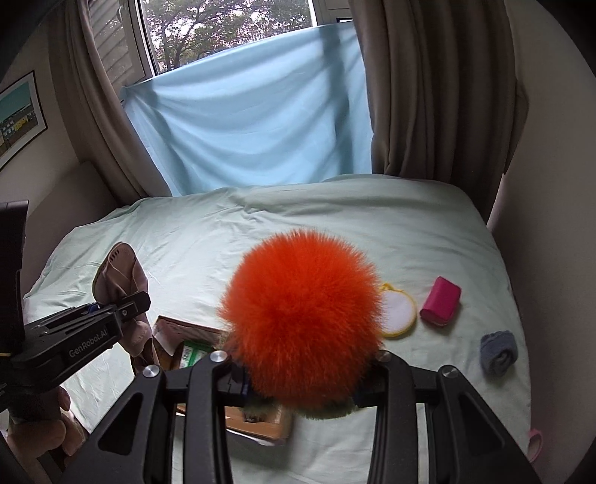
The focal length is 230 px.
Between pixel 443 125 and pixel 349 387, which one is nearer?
pixel 349 387

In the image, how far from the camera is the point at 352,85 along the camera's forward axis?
2.419ft

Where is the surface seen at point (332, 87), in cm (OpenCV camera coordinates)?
(13.7, -61.8, 76.0)

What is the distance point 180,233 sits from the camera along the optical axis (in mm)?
789

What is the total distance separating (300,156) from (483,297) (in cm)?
90.1

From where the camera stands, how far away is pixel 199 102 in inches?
34.05

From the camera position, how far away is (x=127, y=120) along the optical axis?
843mm

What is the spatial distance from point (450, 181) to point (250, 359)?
951 millimetres

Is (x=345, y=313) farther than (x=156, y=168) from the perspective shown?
No

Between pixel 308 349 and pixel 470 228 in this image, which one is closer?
pixel 308 349

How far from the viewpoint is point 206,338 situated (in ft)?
1.358

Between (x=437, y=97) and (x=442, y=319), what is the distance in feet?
2.234

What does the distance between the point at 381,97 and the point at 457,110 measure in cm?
28.6

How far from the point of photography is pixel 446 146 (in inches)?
25.62

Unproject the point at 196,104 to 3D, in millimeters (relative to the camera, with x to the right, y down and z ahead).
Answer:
(-477, -661, 872)

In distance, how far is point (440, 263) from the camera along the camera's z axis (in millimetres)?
486

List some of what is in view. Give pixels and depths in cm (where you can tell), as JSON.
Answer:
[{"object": "pink block", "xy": [440, 300], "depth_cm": 38.5}, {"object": "blue sheet", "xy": [253, 126], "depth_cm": 93.2}, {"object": "orange pompom toy", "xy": [305, 321], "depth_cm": 7.1}, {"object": "pale green bed sheet", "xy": [260, 223], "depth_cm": 72.3}, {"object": "rolled grey-blue sock", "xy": [498, 352]}]

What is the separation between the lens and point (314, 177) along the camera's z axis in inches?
42.13
